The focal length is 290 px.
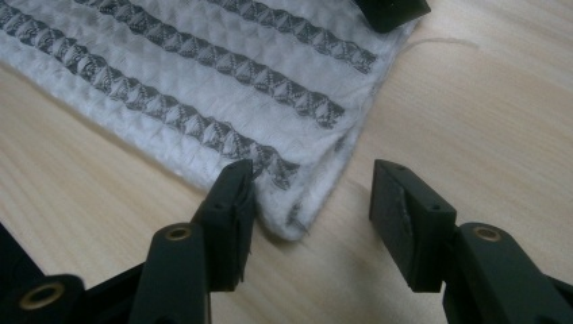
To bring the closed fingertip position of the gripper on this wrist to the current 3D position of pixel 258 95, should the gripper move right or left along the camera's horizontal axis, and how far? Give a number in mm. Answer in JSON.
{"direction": "left", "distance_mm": 21}

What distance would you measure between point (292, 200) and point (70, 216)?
0.287 feet

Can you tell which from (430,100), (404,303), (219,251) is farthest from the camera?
(430,100)

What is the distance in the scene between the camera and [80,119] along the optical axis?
0.13 metres

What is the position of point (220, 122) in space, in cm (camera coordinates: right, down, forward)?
(-2.7, -1.7, 12.5)

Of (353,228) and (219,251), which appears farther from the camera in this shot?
(353,228)

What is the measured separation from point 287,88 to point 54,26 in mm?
128

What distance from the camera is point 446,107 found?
0.419 feet

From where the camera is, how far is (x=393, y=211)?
8.1cm

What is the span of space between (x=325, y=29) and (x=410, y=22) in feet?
0.14

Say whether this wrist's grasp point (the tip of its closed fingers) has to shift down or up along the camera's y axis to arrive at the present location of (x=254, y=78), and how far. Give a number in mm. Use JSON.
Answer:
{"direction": "up", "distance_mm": 46}

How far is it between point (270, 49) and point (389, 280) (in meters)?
0.11

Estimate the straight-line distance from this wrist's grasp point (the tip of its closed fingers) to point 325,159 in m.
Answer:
0.01

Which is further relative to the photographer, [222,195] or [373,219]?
[373,219]

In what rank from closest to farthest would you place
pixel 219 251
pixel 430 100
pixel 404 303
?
1. pixel 219 251
2. pixel 404 303
3. pixel 430 100

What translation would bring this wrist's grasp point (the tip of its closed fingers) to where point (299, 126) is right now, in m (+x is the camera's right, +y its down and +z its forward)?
(-0.003, -0.024, 0.010)

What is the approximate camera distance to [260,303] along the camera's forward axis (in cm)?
10.1

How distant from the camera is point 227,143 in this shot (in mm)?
121

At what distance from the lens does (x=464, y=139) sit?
121 mm

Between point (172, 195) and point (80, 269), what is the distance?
0.04 metres

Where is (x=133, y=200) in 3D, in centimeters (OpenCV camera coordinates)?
(-6.1, 1.5, 11.6)

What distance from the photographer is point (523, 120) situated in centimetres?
12.4

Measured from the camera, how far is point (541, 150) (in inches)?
4.67

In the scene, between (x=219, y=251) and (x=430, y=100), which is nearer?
(x=219, y=251)

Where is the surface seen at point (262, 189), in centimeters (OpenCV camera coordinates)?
(-0.9, 1.0, 11.3)

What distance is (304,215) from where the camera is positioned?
0.11m

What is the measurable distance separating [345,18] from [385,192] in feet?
0.33
